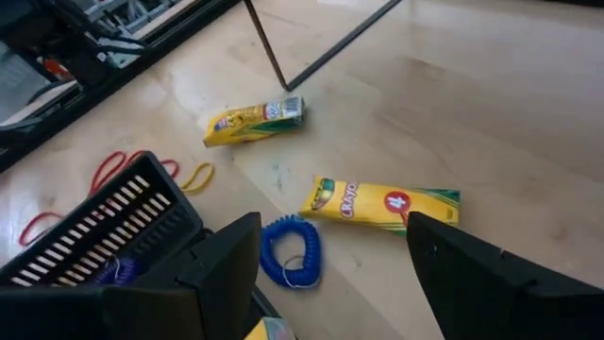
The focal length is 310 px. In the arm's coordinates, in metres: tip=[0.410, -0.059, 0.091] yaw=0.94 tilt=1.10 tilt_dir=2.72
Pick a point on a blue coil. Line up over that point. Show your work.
Blue coil: pixel (293, 250)
Going straight down, the gripper lands at: (381, 299)
Gap right in the picture ≈ -0.054 m
Gap up in the picture ≈ 0.036 m
Picture right, in the arm's axes = (cos(yaw), sin(yaw)) = (cos(0.94), sin(0.94)) = (0.590, 0.808)
Picture up, in the arm's axes = (-sin(yaw), cos(yaw)) = (-0.808, 0.590)
Move = gap right * picture right + gap up * picture up = -0.054 * (0.590, 0.808) + 0.036 * (-0.808, 0.590) = (-0.061, -0.022) m
Goal = tip + move = (0.410, -0.059) + (-0.061, -0.022) = (0.349, -0.081) m
Length of the move = sqrt((-0.061)^2 + (-0.022)^2) = 0.065 m
Lined up before the move (within 0.02 m)? 0.065 >= 0.02, so no
